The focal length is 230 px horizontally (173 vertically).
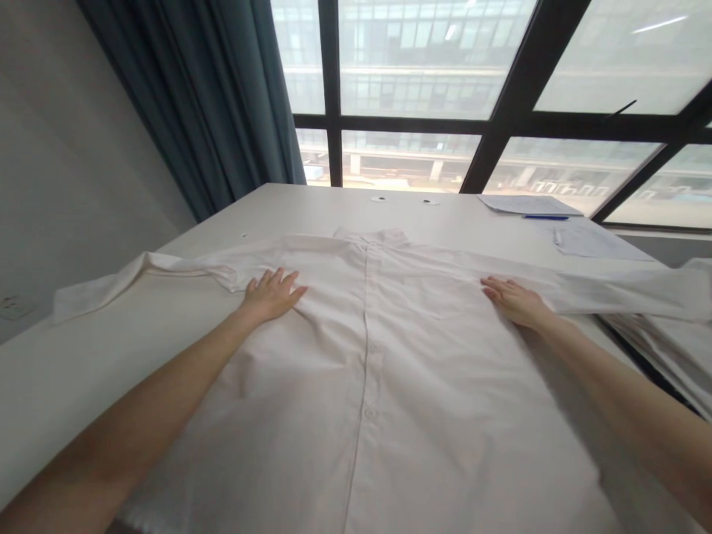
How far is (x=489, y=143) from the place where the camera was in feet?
3.683

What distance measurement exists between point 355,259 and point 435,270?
17.8 centimetres

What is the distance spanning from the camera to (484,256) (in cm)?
55.6

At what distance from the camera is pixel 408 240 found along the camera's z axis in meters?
0.603

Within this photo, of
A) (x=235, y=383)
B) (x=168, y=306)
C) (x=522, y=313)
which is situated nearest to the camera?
(x=235, y=383)

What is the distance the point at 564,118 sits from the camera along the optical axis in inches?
40.51

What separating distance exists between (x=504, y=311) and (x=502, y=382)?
0.145 m

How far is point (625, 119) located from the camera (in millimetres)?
1019

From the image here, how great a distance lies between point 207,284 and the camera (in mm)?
460

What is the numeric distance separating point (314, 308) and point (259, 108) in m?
1.183

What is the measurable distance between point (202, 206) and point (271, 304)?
1274 mm

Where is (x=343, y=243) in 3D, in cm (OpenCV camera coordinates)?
(-2.9, -7.8, 56.8)

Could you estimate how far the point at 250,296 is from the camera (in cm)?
40.6

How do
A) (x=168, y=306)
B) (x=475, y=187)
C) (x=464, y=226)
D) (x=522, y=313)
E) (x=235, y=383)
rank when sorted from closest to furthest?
(x=235, y=383)
(x=522, y=313)
(x=168, y=306)
(x=464, y=226)
(x=475, y=187)

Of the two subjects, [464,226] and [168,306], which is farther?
[464,226]

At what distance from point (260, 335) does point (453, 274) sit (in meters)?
0.392

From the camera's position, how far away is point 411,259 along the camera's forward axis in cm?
52.9

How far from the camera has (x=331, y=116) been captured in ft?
3.710

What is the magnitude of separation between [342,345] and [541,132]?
1.548m

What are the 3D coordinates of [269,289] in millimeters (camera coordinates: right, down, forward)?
(-155, 54, 420)

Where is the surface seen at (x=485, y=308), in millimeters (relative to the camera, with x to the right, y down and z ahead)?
(231, 99, 410)

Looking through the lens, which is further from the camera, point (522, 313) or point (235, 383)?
point (522, 313)
